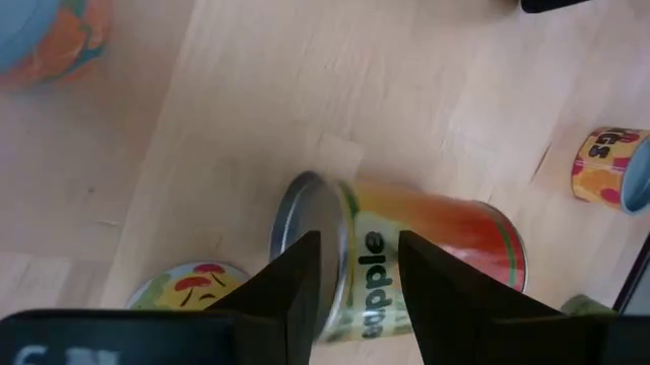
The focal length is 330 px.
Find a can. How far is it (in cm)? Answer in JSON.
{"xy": [610, 171], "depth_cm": 23.3}
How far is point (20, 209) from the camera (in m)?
0.115
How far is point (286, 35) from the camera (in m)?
0.140
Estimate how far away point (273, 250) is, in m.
0.159
